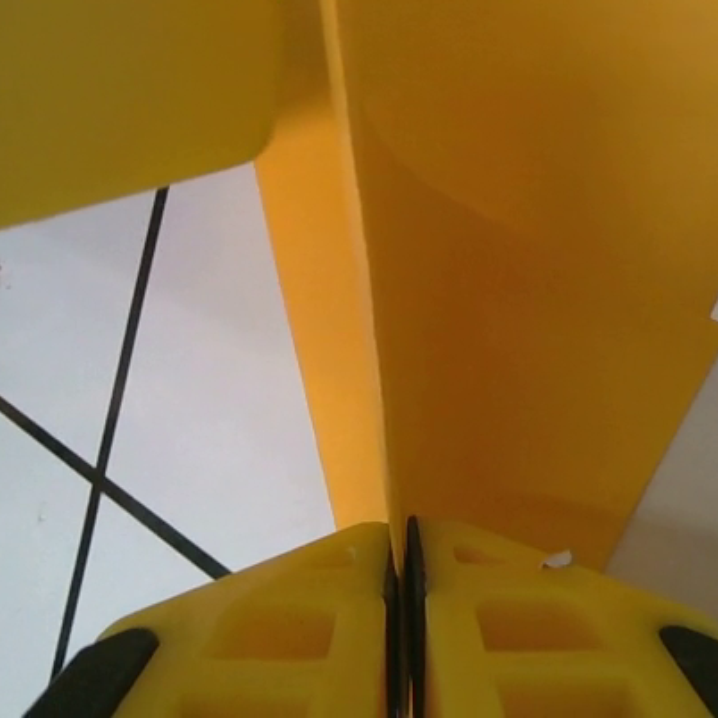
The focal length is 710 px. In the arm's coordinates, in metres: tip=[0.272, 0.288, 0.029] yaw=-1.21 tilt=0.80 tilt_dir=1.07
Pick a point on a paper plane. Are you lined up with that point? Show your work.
Paper plane: pixel (570, 183)
Going straight down, the gripper lands at: (475, 529)
Offset right in the picture ≈ 0.023 m
Offset up in the picture ≈ 0.048 m
Picture right, in the arm's axes = (cos(yaw), sin(yaw)) = (cos(-1.21), sin(-1.21)) = (0.353, -0.936)
Picture up, in the arm's axes = (-sin(yaw), cos(yaw)) = (0.936, 0.353)
Move = offset right × picture right + offset up × picture up = 0.023 × (0.353, -0.936) + 0.048 × (0.936, 0.353) = (0.053, -0.005) m
Goal = tip + move = (0.272, 0.288) + (0.053, -0.005) = (0.325, 0.283) m
Distance to move = √(0.053² + (-0.005)²) = 0.053 m
Lined up (within 0.02 m)? 0.053 ≥ 0.02, so no
